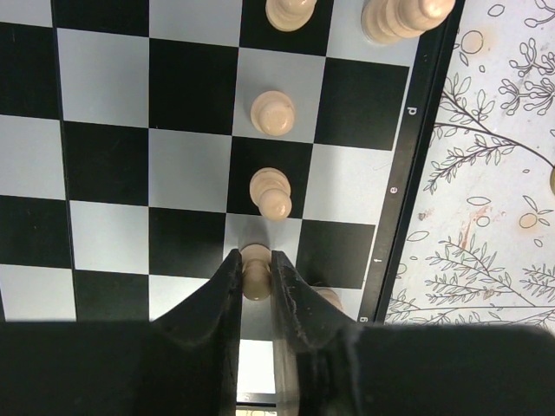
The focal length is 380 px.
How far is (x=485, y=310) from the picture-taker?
20.0 cm

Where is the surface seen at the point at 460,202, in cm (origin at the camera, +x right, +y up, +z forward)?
(8.5, 0.3, 17.8)

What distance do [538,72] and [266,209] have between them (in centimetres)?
13.1

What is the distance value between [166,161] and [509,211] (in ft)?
0.520

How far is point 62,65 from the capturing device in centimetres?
13.0

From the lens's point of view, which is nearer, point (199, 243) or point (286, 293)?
point (286, 293)

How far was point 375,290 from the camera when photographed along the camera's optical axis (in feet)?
0.560

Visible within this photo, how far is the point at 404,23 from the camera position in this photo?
10.7 centimetres

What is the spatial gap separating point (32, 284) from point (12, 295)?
11mm

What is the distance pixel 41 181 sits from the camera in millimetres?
142

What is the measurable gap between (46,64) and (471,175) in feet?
0.590

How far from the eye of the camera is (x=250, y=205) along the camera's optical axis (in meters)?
0.153

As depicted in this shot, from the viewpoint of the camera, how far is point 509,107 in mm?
165

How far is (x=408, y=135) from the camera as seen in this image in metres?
0.148

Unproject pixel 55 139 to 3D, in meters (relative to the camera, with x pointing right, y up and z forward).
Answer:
(-0.084, 0.026, 0.138)

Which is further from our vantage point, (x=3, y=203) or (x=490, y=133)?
(x=490, y=133)

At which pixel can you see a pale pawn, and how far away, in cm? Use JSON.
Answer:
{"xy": [257, 276], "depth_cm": 13.7}

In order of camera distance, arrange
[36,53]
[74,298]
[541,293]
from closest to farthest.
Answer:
[36,53] < [74,298] < [541,293]
